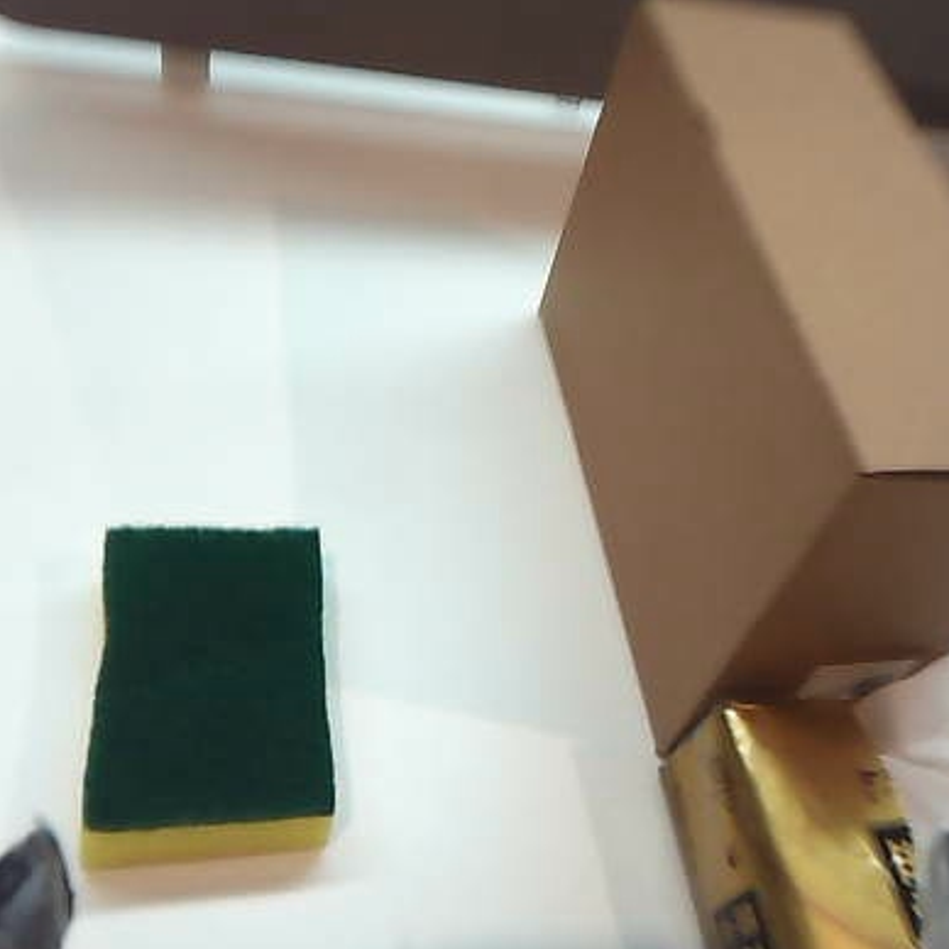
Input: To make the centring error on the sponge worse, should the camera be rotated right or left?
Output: Right
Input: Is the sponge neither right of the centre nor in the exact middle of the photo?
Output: Yes
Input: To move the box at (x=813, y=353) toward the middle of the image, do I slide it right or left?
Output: Left
